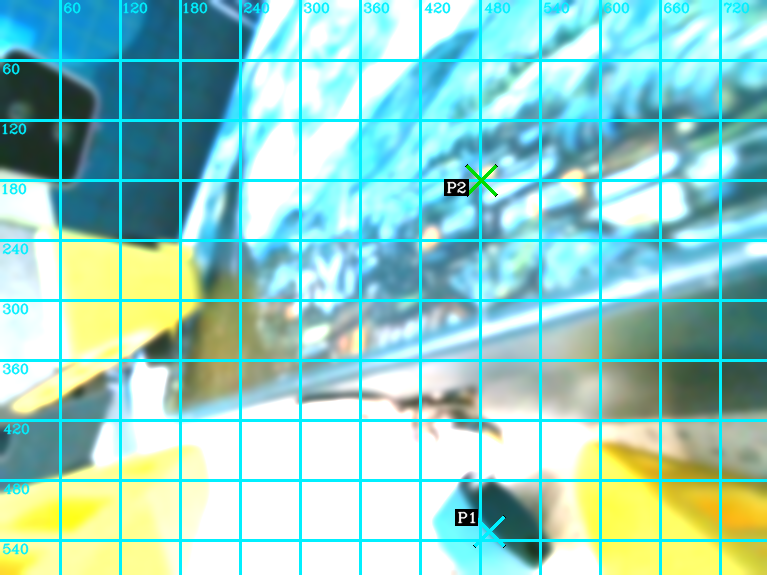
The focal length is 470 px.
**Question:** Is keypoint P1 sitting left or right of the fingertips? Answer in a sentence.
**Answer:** The side of the gripper that keypoint P1 is on is the right.

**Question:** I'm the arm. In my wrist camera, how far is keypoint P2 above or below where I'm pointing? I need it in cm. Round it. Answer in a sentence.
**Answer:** From the hand camera's perspective, keypoint P2 is offset from the gripper centerline by 6 cm up.

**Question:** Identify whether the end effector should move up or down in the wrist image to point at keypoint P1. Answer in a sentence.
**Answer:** In the wrist camera frame, the gripper points at keypoint P1 by going down.

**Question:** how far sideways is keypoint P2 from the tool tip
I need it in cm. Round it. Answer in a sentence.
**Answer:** The arm's lateral step to align the jaws with keypoint P2 is 1 cm right.

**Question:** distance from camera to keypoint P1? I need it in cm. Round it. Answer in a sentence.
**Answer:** The distance from the camera to keypoint P1 is 10 cm.

